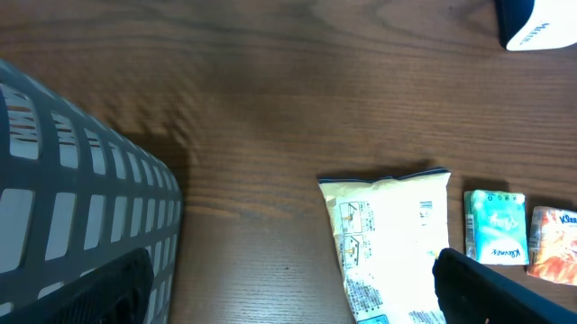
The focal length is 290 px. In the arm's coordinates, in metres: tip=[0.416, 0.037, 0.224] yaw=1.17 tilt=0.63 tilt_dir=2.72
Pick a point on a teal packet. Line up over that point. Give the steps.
Teal packet: at (496, 234)
Spot straight below the gripper: (285, 228)
Gap right in the picture ≈ 0.211 m
Gap up in the picture ≈ -0.002 m
Picture right, in the arm's axes = (cos(yaw), sin(yaw)) = (cos(1.17), sin(1.17)) = (0.390, 0.921)
Picture up, in the arm's axes = (-sin(yaw), cos(yaw)) = (-0.921, 0.390)
Move = gap right × picture right + gap up × picture up = 0.211 × (0.390, 0.921) + (-0.002) × (-0.921, 0.390) = (0.084, 0.194) m
Goal = tip + move = (0.416, 0.037) + (0.084, 0.194) = (0.500, 0.231) m
Distance to move = √(0.084² + 0.194²) = 0.211 m
Lined up to begin with (within 0.02 m)? 0.211 ≥ 0.02, so no
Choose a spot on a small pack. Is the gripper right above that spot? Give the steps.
Small pack: at (554, 223)
Spot straight below the gripper: (285, 228)
Gap right in the picture ≈ 0.272 m
Gap up in the picture ≈ 0.009 m
Picture right, in the arm's axes = (cos(yaw), sin(yaw)) = (cos(1.17), sin(1.17)) = (0.390, 0.921)
Picture up, in the arm's axes = (-sin(yaw), cos(yaw)) = (-0.921, 0.390)
Move = gap right × picture right + gap up × picture up = 0.272 × (0.390, 0.921) + 0.009 × (-0.921, 0.390) = (0.098, 0.254) m
Goal = tip + move = (0.416, 0.037) + (0.098, 0.254) = (0.514, 0.291) m
Distance to move = √(0.098² + 0.254²) = 0.272 m
Lined up (within 0.02 m)? 0.272 ≥ 0.02, so no
